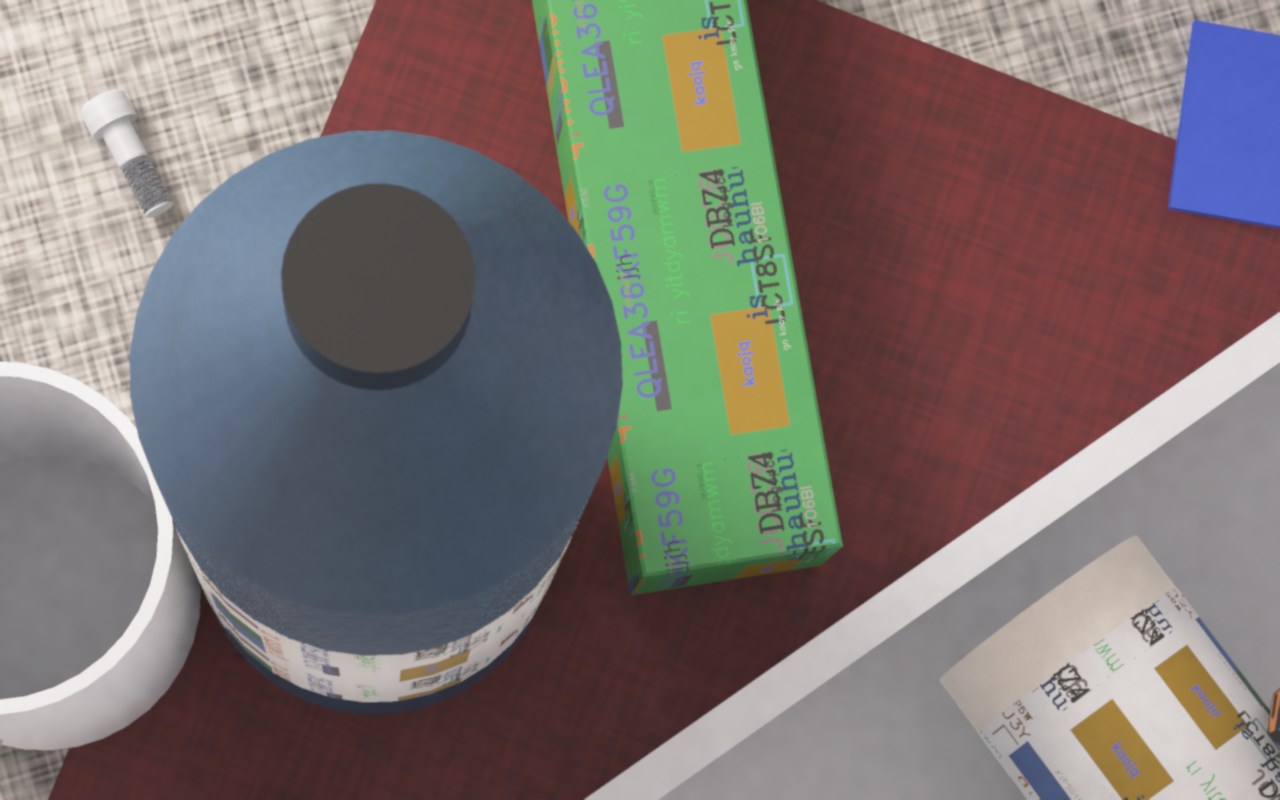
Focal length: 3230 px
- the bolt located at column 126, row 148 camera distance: 32 in.
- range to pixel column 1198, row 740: 28 in.
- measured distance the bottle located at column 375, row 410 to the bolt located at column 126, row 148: 12 in.
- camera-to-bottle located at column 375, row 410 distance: 21 in.
